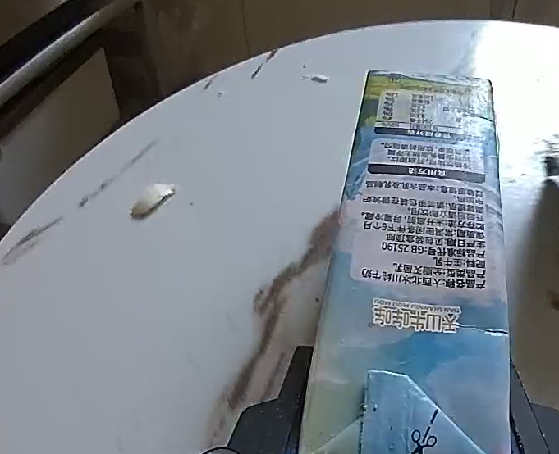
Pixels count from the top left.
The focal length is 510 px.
Is the round marble-look table at (70,320) nearer to the point the photo was taken from than the milk carton at (419,254)? (yes/no)
Answer: No.
Say which is more distant from the camera: the spot at pixel (459,257) or the spot at pixel (263,241).
Answer: That would be the spot at pixel (263,241).
I'd like to know the distance between the milk carton at (419,254) and the round marble-look table at (70,320). Measure in cm.
Answer: 14.9cm
Am I right that the spot at pixel (39,190) is closer to the camera than the spot at pixel (275,152), or not? (yes/no)
Answer: No.
Judging from the image, how far is the spot at pixel (550,84) from the spot at pixel (275,152) in cm?
Answer: Around 16.9cm.
Please tell me the depth of the spot at pixel (216,377) as seen from the camera. Measure in cm.
Answer: Approximately 17.3cm.
Please tell me the depth of the spot at pixel (288,306) as seen from the camera. Measure in cm.
Answer: 18.9cm or so.
